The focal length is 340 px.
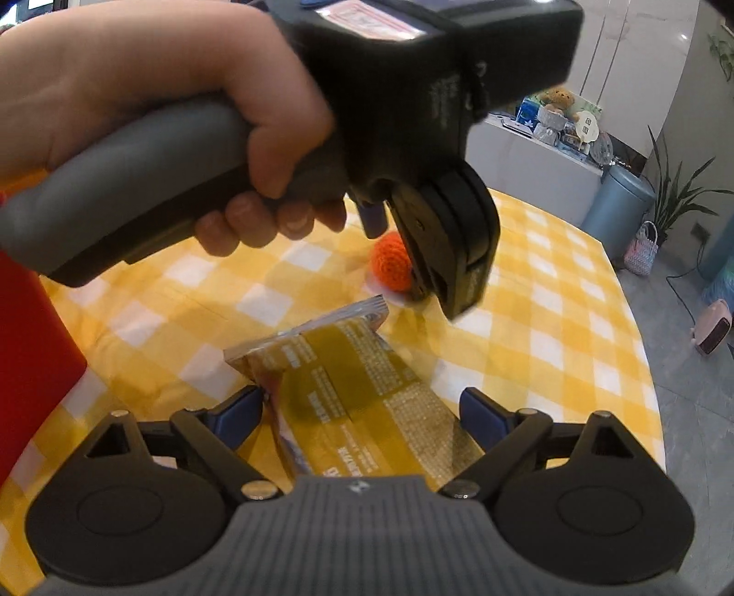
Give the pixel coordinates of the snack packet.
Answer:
[348,394]

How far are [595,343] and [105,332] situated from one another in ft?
1.131

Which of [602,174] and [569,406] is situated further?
[602,174]

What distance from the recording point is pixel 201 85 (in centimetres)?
6.4

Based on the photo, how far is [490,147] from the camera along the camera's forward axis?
4.248 feet

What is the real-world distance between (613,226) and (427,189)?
143.7 centimetres

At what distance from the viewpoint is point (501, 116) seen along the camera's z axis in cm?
134.5

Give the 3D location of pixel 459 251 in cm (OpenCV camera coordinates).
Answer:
(3.1, -1.8, 10.4)

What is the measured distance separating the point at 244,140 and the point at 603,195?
4.923 feet

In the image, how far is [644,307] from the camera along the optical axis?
41.18 inches

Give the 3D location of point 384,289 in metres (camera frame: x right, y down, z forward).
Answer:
(0.014, -0.013, 0.225)

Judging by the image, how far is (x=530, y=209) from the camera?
1.222 feet

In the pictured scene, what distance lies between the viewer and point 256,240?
0.105 metres

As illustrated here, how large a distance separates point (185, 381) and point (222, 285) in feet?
0.228

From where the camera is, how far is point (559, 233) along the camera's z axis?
13.65 inches

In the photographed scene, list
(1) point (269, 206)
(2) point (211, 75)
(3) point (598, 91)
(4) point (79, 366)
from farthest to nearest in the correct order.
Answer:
(3) point (598, 91) > (4) point (79, 366) > (1) point (269, 206) > (2) point (211, 75)

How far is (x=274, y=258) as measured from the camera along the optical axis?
228 mm

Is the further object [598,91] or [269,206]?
[598,91]
